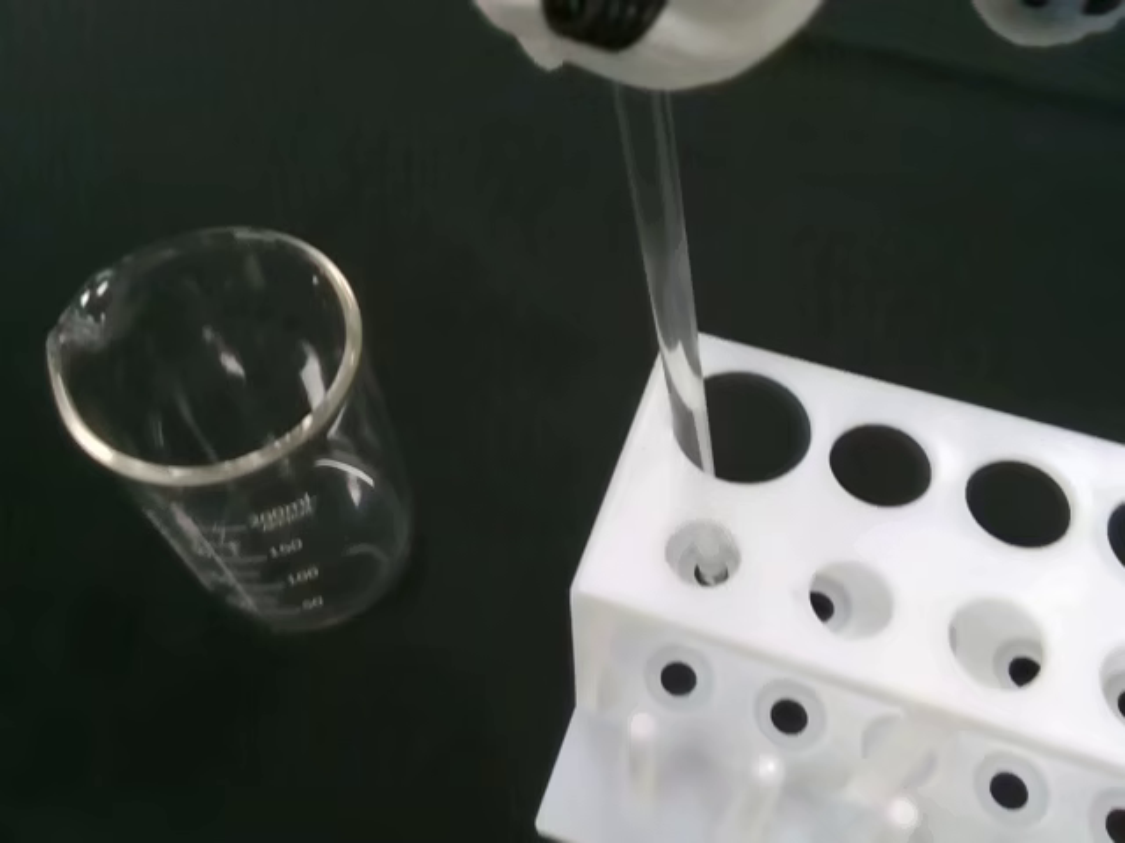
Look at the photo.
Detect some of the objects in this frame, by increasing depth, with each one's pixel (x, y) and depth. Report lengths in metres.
1. white plastic test tube rack: [913, 629], 0.212 m
2. clear glass beaker: [222, 374], 0.285 m

